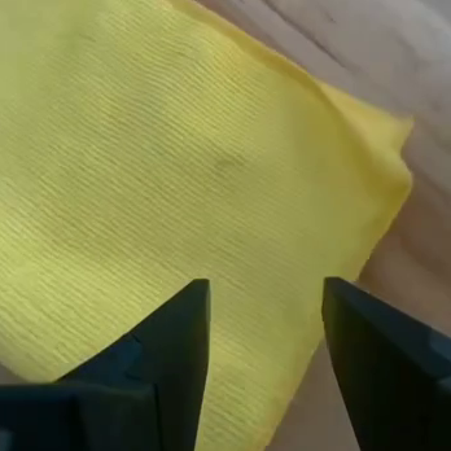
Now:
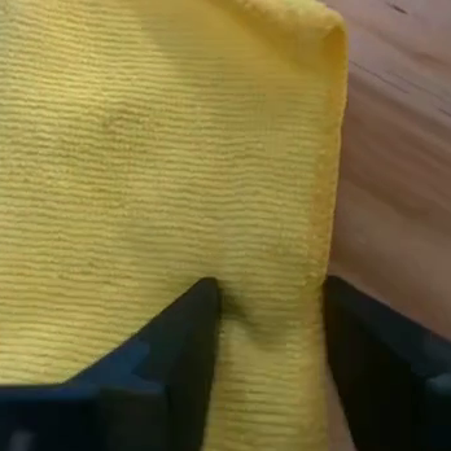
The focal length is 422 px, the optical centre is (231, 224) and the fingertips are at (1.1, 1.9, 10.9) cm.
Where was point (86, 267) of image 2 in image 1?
[155, 248]
